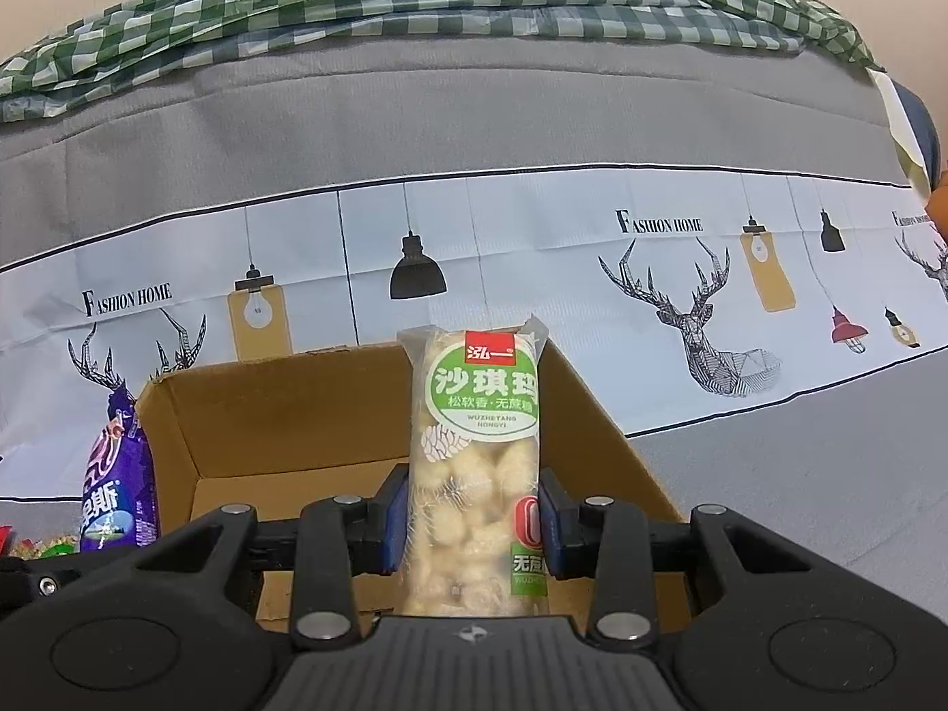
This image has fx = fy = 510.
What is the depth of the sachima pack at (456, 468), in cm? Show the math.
Real span ≈ 3.1 cm
Edges: (411, 469), (539, 468)
Span in the image = √((539 - 411)² + (469 - 468)²) = 128 px
Depth = focal length · real span / span in the image = 510 · 3.1 / 128 = 12.4 cm
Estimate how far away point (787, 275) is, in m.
0.590
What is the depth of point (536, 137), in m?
0.533
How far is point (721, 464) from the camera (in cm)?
41.3
